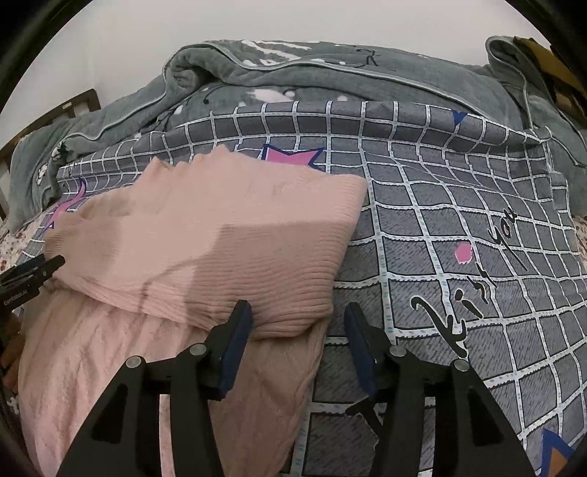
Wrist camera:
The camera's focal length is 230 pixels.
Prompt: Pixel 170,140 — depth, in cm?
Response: I'd estimate 28.7 centimeters.

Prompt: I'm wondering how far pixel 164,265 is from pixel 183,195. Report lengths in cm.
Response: They're about 10.0 centimeters apart.

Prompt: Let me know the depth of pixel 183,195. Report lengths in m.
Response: 0.213 meters or so.

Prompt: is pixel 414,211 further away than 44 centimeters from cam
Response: No

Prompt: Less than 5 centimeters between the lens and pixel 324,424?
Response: No

